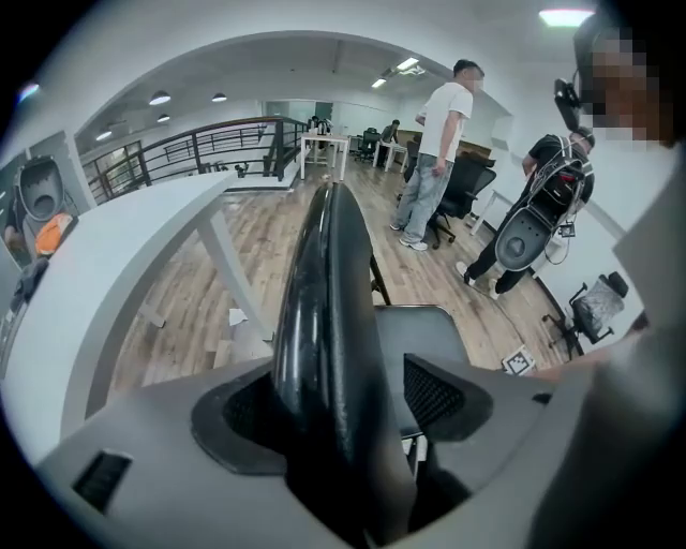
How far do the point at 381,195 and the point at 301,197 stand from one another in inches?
52.33

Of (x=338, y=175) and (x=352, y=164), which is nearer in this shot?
(x=338, y=175)

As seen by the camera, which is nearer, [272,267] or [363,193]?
[272,267]

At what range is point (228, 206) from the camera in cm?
177.5

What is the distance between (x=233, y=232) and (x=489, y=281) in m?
2.765

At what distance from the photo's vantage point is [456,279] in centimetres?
138.0

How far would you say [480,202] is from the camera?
267.5 cm

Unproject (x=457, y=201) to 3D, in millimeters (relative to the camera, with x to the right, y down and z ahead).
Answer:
(1251, -867, 1536)

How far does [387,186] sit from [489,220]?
2.255 meters

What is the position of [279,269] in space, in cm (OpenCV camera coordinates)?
(-49.7, -5.7, 114.8)

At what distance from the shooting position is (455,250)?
5.756 feet

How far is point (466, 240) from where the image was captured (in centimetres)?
202.7

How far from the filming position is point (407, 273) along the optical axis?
4.295 ft

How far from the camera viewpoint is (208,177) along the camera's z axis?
0.259m

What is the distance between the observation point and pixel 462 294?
126.3cm

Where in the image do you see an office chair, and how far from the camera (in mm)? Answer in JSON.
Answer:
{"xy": [466, 193], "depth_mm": 1263}

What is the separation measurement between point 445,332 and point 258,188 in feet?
9.222

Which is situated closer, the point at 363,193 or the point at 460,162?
the point at 460,162
